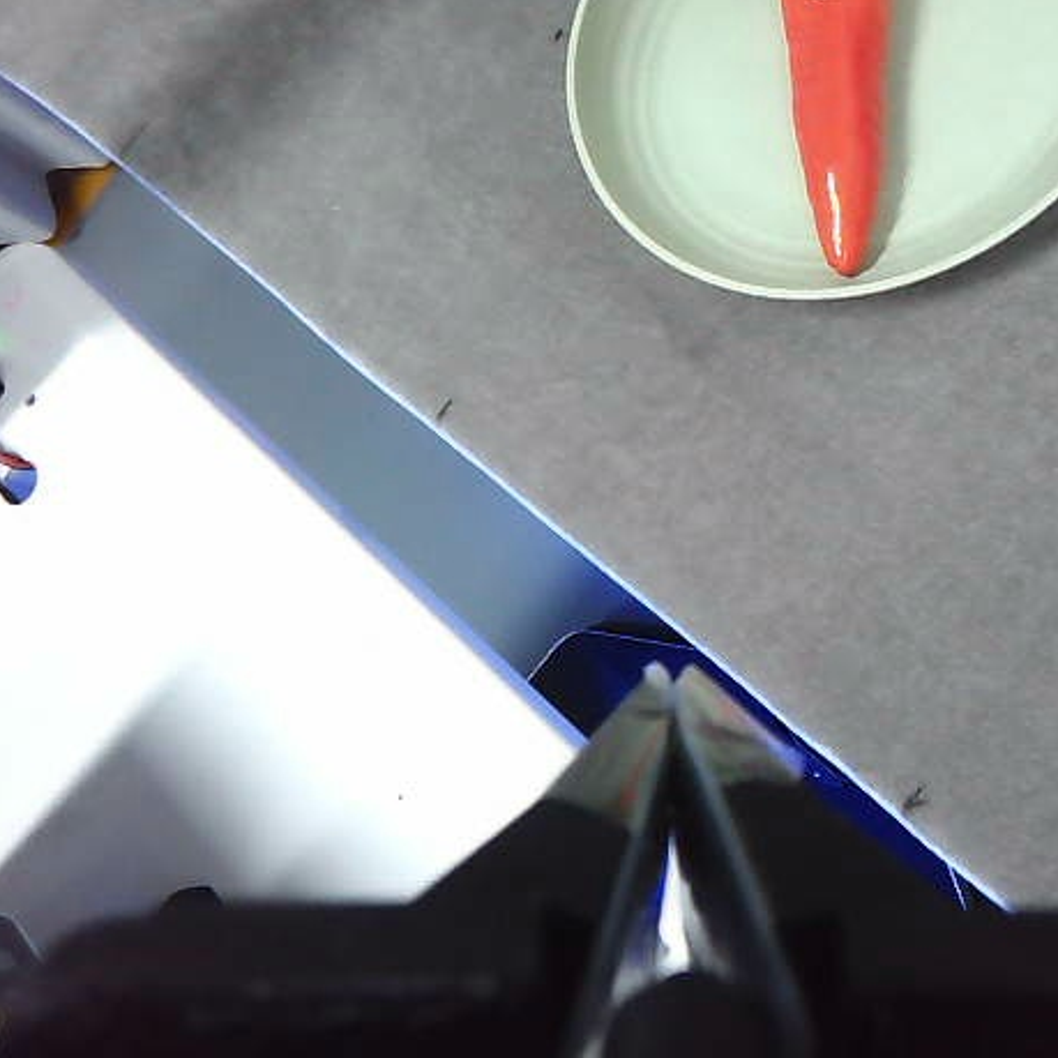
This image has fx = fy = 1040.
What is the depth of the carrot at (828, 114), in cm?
35.1
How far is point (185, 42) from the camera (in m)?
0.470
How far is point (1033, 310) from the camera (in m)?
0.334
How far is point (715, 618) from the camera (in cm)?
34.2
